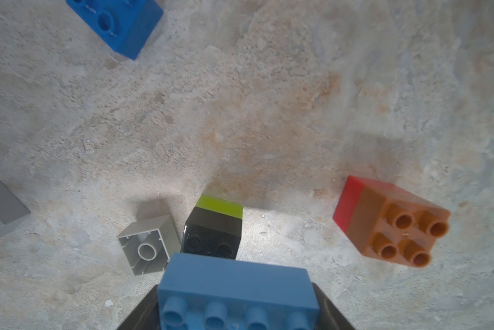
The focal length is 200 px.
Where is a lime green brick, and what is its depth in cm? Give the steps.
Location: (210, 203)
Edges: (198, 200), (242, 212)
Apparent size = √((242 − 198)² + (212 − 200)²) = 46 px
Physical size ≈ 3.1 cm
Distance = focal length × physical size ÷ apparent size = 200 × 3.1 ÷ 46 = 13.5 cm
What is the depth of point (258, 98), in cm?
12.6
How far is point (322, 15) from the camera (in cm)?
11.2
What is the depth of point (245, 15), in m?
0.115
